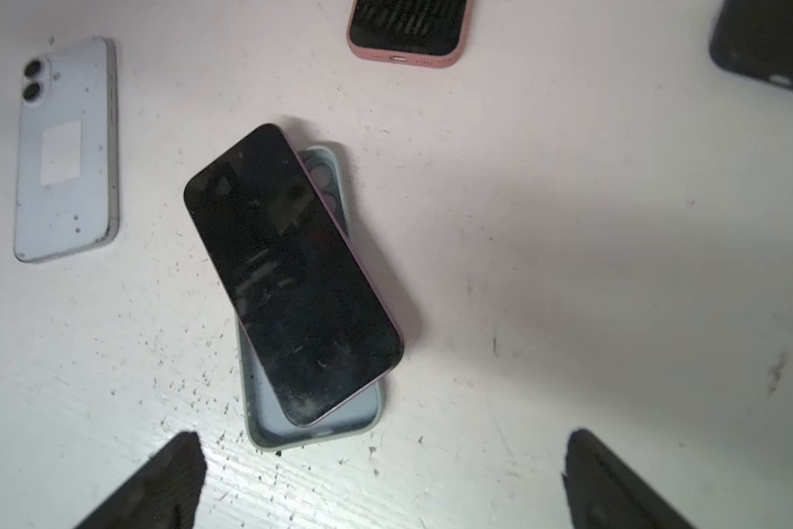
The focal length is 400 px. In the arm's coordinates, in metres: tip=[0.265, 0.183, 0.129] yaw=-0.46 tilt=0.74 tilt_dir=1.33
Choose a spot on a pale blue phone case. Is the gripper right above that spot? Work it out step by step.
Pale blue phone case: pixel (339, 419)
Going straight down, the gripper lands at: (423, 386)
Offset right in the picture ≈ -0.045 m
Offset up in the picture ≈ -0.015 m
Picture right, in the arm's axes = (cos(yaw), sin(yaw)) = (cos(-0.46), sin(-0.46)) = (0.896, -0.444)
Picture up, in the arm's axes = (-sin(yaw), cos(yaw)) = (0.444, 0.896)
Move = offset right * picture right + offset up * picture up = -0.045 * (0.896, -0.444) + (-0.015) * (0.444, 0.896) = (-0.047, 0.007) m
New position = tip + move = (0.265, 0.183) + (-0.047, 0.007) = (0.218, 0.190) m
Distance to move = sqrt((-0.047)^2 + 0.007^2) = 0.048 m
Lined up (within 0.02 m)? 0.048 >= 0.02, so no
